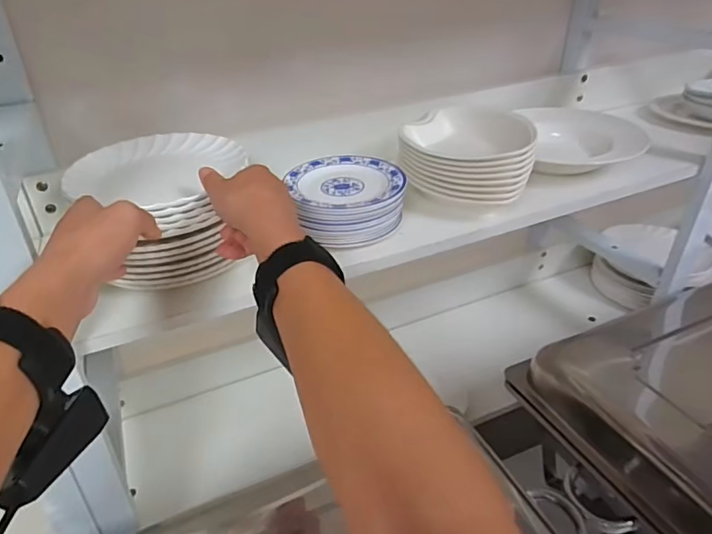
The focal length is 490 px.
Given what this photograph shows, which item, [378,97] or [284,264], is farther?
[378,97]

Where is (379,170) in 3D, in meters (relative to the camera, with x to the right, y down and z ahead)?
(0.027, -0.125, 0.628)

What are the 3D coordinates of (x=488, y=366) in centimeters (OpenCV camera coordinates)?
(28.5, 21.3, 113.8)

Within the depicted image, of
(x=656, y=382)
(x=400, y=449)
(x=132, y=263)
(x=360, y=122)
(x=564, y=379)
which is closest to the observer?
(x=400, y=449)

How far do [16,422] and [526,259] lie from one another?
1.07 metres

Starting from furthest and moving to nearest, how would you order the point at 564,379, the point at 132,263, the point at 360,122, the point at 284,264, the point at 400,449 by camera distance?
the point at 360,122
the point at 564,379
the point at 132,263
the point at 284,264
the point at 400,449

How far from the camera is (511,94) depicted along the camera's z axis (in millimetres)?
899

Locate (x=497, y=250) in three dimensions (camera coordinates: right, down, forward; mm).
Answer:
(313, -42, 1146)

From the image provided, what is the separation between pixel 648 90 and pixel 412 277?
0.60 meters

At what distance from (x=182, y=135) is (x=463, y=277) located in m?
0.75

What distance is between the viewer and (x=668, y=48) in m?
0.96

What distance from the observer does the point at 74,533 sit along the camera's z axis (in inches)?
21.61

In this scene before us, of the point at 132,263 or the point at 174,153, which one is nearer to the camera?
the point at 132,263

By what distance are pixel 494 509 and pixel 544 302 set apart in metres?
0.94

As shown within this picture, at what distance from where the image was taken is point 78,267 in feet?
0.98

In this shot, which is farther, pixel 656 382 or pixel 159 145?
pixel 656 382

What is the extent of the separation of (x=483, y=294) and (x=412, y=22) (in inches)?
24.04

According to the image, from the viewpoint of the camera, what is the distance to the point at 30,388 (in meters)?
0.25

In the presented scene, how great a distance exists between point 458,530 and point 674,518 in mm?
503

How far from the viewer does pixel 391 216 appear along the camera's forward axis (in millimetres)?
569

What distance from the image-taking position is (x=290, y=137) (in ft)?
2.68

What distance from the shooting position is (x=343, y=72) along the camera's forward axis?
850 millimetres

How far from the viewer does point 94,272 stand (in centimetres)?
31.5
